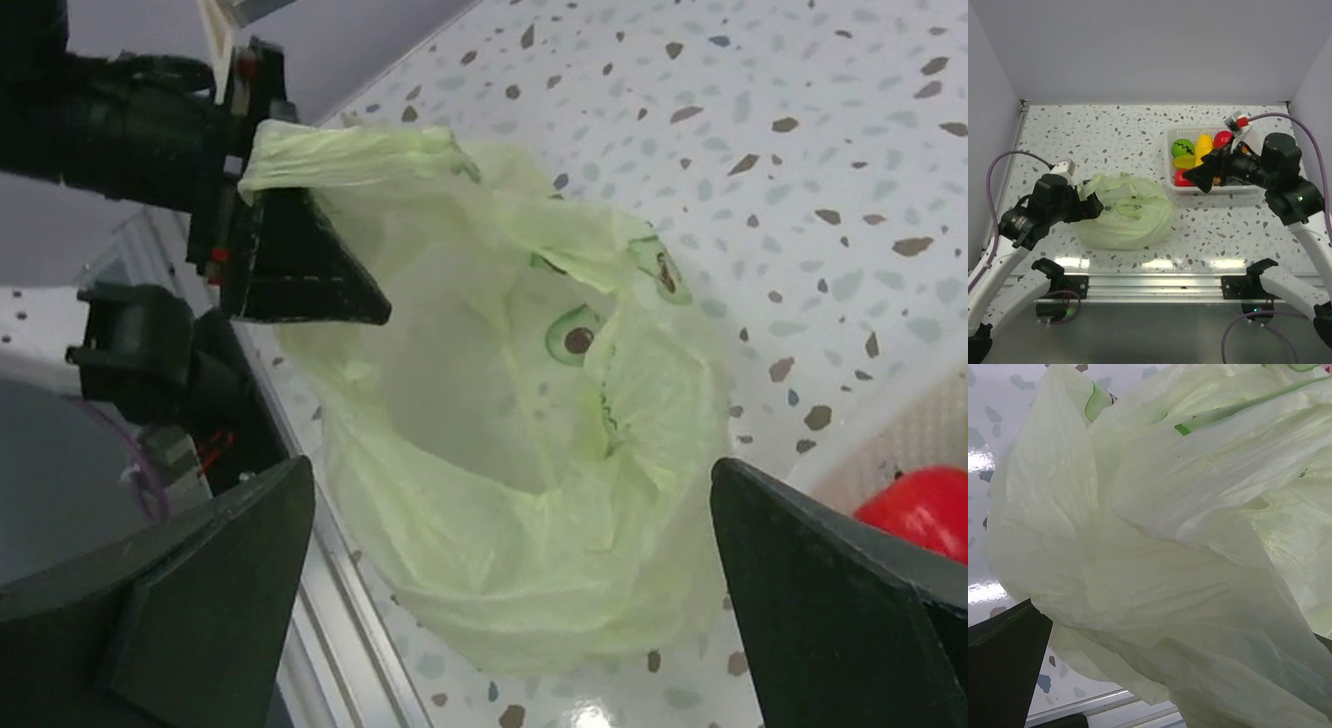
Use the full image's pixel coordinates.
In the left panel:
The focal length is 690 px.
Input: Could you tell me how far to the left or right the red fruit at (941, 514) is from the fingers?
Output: 20.7 cm right.
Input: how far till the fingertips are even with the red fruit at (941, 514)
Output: 8.4 cm.
